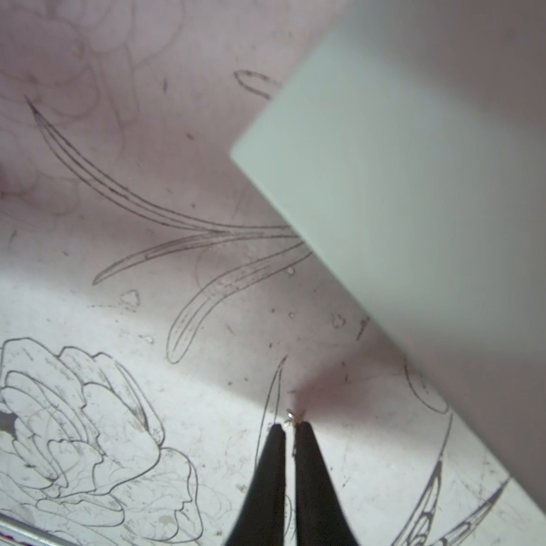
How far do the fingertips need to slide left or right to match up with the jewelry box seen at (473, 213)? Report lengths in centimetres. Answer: 2.2 cm right.
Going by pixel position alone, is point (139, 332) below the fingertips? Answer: No.
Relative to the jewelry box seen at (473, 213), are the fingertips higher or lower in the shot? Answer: Lower.
